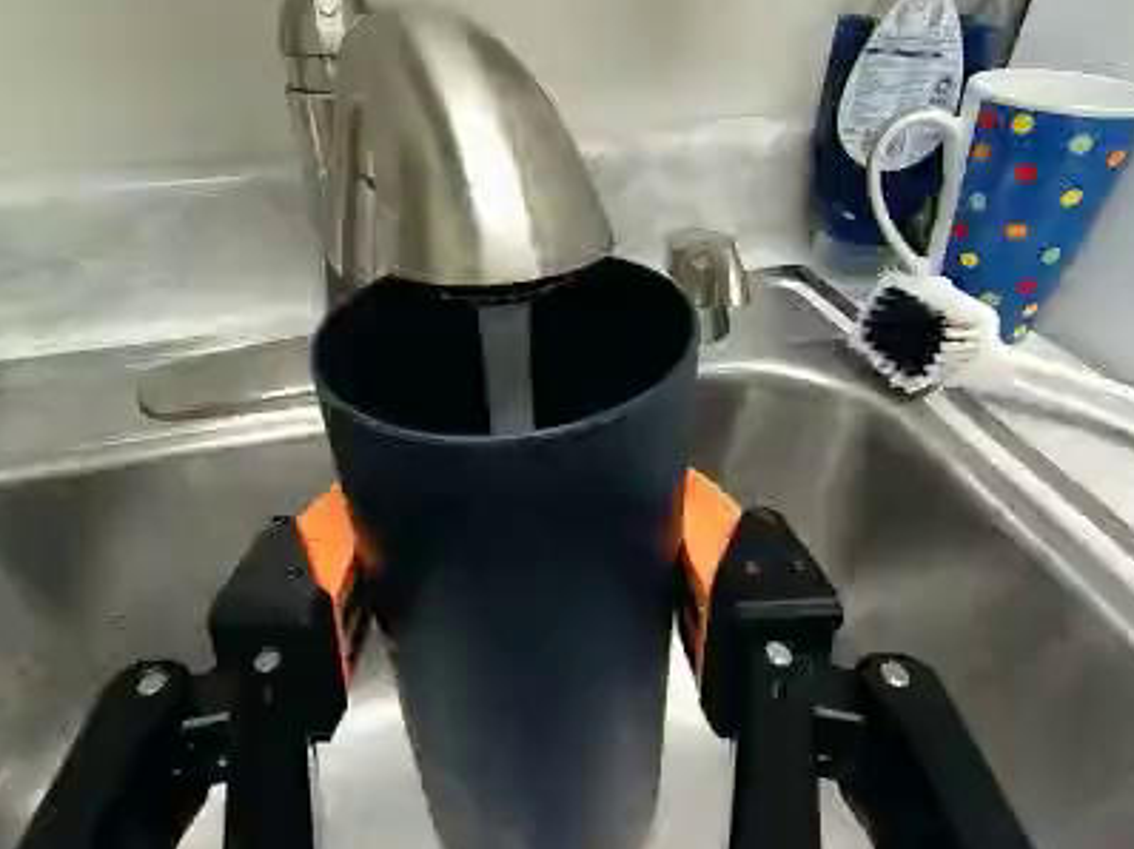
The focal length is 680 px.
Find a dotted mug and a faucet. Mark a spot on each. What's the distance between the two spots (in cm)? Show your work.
Dotted mug: at (1044, 141), depth ≈ 33.7 cm
Faucet: at (448, 178), depth ≈ 14.2 cm
Offset across the image ≈ 28.6 cm
Depth offset = 33.7 - 14.2 = 19.5 cm
Distance = √(offset across the image² + depth offset²) = √(28.6² + 19.5²) = 34.6 cm
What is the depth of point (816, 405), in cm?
38.7
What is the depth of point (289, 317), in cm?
44.3
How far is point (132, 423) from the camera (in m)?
0.362
